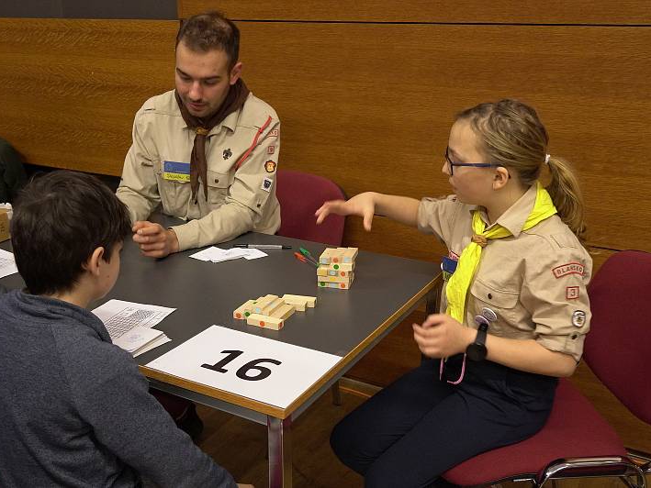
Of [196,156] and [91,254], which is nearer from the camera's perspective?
[91,254]

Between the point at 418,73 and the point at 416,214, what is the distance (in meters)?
0.88

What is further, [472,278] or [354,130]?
[354,130]

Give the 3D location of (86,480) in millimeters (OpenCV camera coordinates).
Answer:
(-475, 470, 1306)

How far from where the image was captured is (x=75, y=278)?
1.34 m

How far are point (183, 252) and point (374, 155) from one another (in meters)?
1.13

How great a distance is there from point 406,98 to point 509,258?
1293 millimetres

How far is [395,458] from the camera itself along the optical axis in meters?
1.77

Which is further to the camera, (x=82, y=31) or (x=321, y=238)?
(x=82, y=31)

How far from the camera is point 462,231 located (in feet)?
6.75

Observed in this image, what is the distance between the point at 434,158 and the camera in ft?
9.45

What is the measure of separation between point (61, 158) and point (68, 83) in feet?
1.52

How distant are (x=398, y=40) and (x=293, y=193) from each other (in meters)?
0.79

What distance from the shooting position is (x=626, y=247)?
8.57ft

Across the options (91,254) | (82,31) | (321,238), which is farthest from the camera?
(82,31)

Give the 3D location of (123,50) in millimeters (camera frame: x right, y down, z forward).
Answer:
(-1099, -1051, 3577)

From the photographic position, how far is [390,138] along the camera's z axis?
296cm

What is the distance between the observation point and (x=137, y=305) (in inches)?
72.3

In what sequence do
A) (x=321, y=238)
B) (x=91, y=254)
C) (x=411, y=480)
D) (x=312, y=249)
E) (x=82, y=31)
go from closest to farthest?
1. (x=91, y=254)
2. (x=411, y=480)
3. (x=312, y=249)
4. (x=321, y=238)
5. (x=82, y=31)

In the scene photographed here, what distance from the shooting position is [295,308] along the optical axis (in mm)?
1825

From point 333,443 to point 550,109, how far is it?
1.55m

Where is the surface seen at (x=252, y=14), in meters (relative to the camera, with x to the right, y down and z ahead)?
(-0.35, -1.10, 3.14)

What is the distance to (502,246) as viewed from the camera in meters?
1.81
